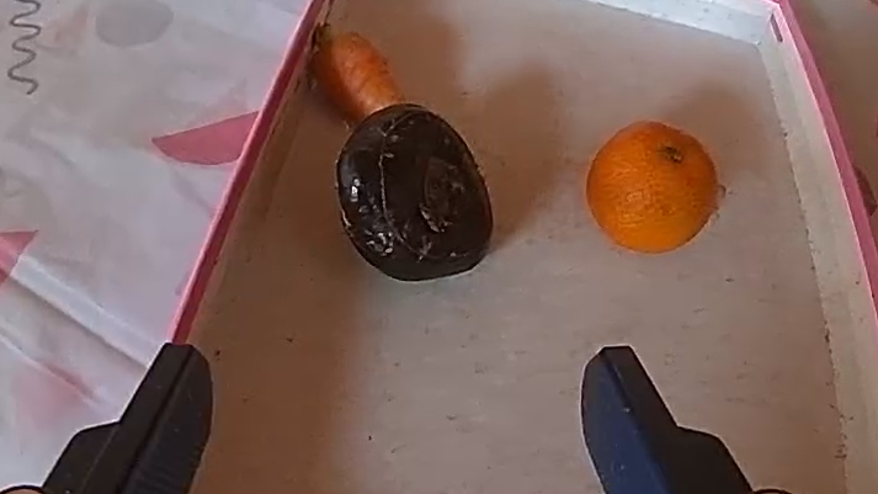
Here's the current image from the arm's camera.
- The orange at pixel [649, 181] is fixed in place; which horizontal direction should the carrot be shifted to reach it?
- right
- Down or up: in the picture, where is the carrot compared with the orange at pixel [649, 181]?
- up
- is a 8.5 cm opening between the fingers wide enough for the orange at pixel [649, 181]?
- yep
